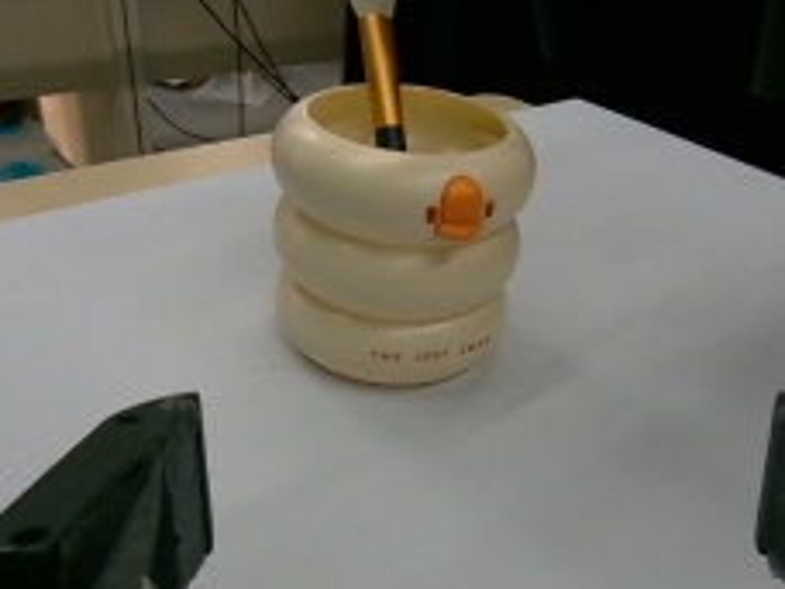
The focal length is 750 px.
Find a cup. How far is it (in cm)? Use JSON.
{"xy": [397, 242], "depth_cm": 26.9}
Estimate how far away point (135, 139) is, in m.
1.690
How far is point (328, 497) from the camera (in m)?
0.264
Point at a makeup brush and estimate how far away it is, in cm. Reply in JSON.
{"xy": [380, 43], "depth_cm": 30.5}
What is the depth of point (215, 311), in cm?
34.8
